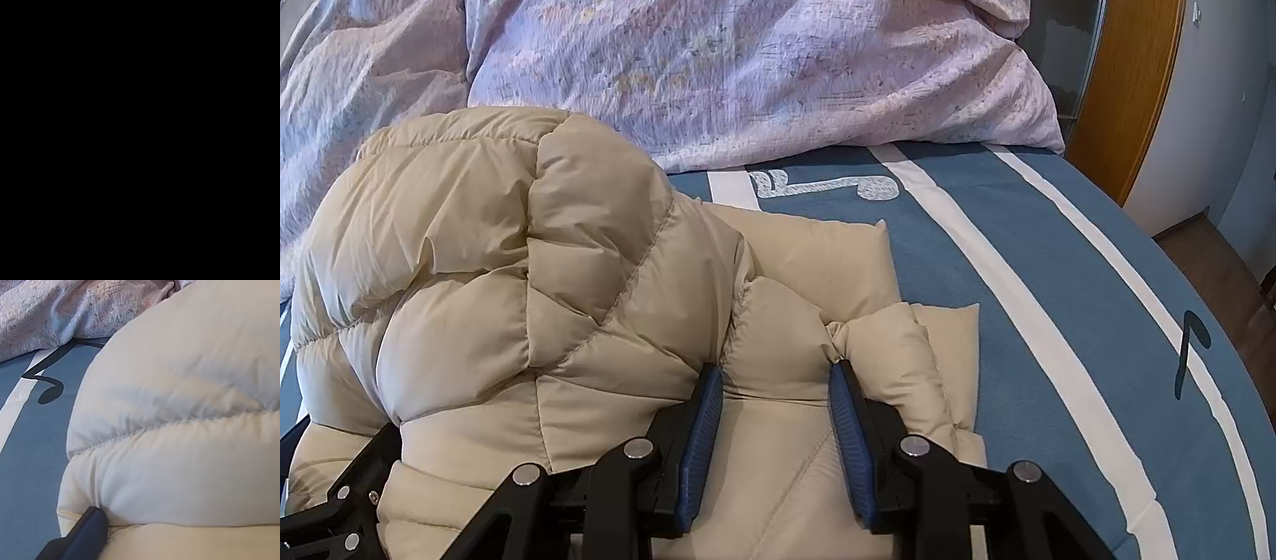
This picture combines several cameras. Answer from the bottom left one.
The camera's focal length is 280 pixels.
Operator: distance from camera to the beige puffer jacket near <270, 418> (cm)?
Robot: 7.5 cm.
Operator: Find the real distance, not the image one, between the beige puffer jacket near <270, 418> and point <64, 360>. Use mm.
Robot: 250 mm.
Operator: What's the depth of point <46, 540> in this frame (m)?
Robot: 0.148 m.
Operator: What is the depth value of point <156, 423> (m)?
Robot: 0.087 m.
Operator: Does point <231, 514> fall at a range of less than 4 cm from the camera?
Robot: No.
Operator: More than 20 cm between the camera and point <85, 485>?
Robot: No.
